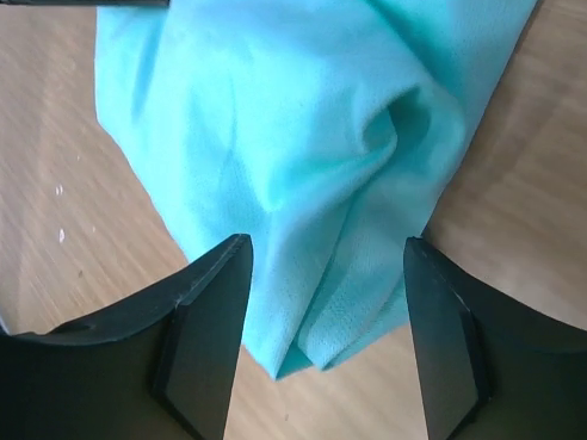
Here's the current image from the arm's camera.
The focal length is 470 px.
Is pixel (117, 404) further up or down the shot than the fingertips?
Pixel (117, 404) is further down in the shot.
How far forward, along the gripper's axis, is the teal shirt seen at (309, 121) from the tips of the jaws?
The teal shirt seen at (309, 121) is 2.6 cm ahead.
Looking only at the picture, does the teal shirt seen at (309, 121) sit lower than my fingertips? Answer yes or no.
No.
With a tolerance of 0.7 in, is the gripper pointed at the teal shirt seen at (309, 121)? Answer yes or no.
no
